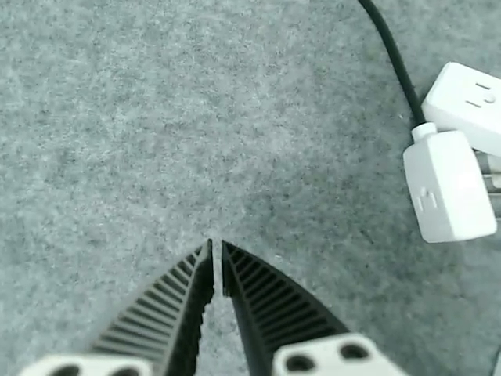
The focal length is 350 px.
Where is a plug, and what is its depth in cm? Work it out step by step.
Position in the image: (449, 196)
Opposite edges: (429, 123), (462, 240)
Apparent size = √((462 - 429)² + (240 - 123)²) = 122 px
Real size ≈ 5.5 cm
Distance from the camera = focal length · real size / apparent size = 350 · 5.5 / 122 = 15.8 cm
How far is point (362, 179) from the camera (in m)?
0.183
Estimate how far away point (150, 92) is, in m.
0.182
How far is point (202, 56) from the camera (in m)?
0.186
